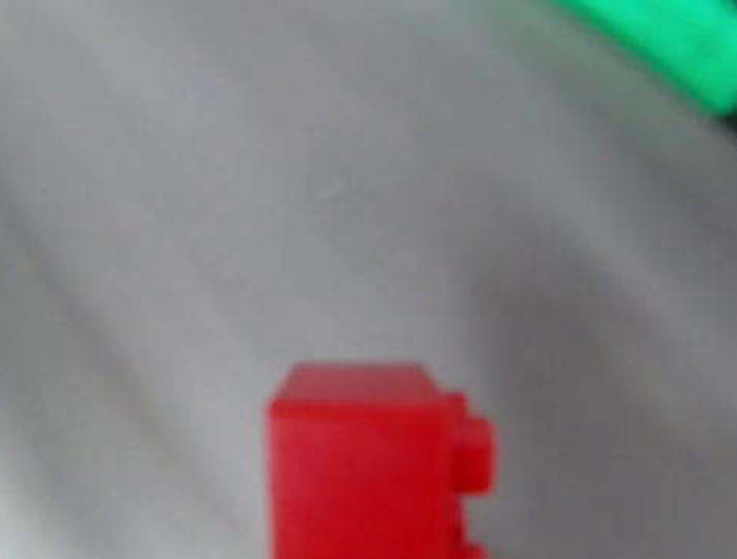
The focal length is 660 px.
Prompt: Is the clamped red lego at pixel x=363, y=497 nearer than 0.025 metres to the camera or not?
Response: no

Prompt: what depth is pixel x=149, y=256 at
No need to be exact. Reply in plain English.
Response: 0.19 metres, roughly.

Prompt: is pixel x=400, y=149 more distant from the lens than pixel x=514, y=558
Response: yes

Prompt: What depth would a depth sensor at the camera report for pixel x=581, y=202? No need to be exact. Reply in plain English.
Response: Roughly 0.19 metres from the viewpoint.

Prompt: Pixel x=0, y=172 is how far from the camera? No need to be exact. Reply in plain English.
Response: Roughly 0.19 metres from the viewpoint.

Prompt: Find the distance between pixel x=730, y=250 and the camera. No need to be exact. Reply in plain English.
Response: I'd say 0.18 metres.

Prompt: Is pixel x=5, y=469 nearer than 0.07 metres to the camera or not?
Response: no

